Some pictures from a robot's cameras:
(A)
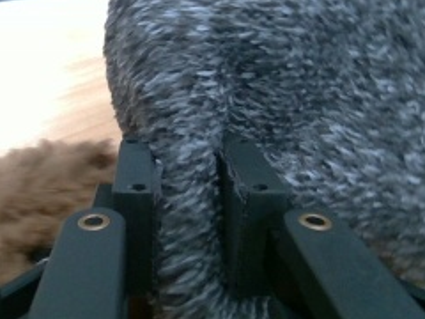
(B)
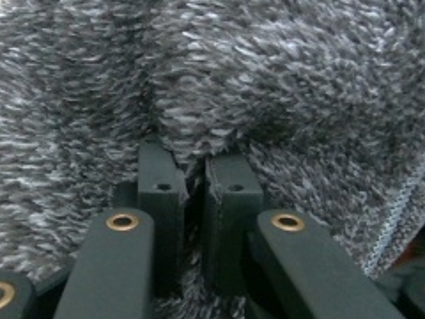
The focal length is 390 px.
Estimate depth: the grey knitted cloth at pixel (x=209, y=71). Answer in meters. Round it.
0.10
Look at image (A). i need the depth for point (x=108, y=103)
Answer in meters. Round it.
0.32
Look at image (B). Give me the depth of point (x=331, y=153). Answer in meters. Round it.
0.12
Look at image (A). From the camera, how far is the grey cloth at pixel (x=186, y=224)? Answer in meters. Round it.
0.09
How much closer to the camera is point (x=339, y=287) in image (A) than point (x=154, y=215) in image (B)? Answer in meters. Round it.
0.02
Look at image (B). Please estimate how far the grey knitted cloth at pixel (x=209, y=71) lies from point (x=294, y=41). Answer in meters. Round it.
0.02
